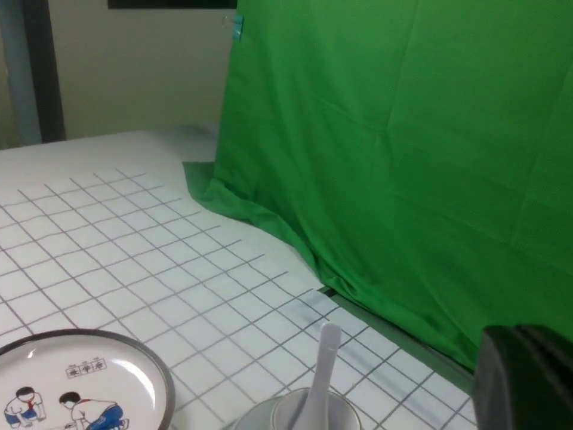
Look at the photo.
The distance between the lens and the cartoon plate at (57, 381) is 53 centimetres.
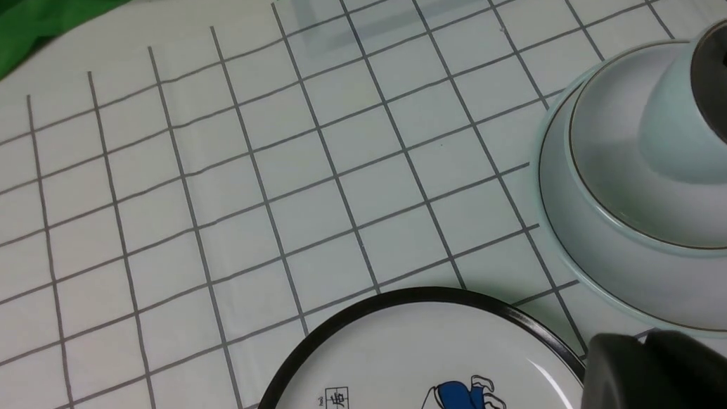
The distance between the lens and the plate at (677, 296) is 34 centimetres.
